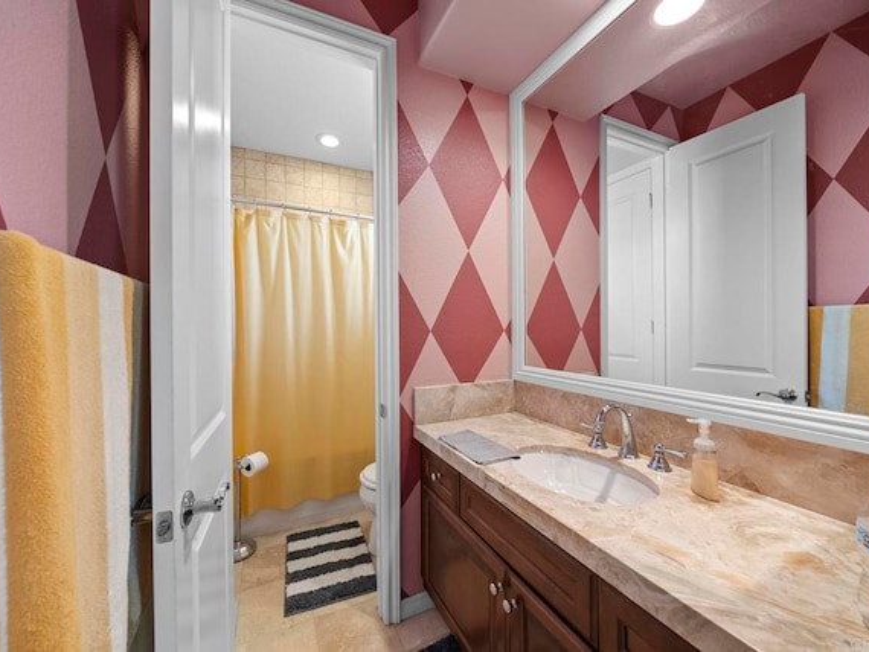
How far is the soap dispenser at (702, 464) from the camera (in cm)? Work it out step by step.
Edge pixels: (702, 417), (706, 500)
Actual span ≈ 19.3 cm
Span in the image = sqrt((706 - 702)^2 + (500 - 417)^2) = 83 px
Focal length ≈ 360 px
Depth = focal length * actual span / span in the image = 360 * 19.3 / 83 = 83.7 cm
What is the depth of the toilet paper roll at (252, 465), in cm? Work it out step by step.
Edge pixels: (239, 471), (268, 456)
Actual span ≈ 16.8 cm
Span in the image = sqrt((268 - 239)^2 + (471 - 456)^2) = 33 px
Depth = focal length * actual span / span in the image = 360 * 16.8 / 33 = 183.3 cm
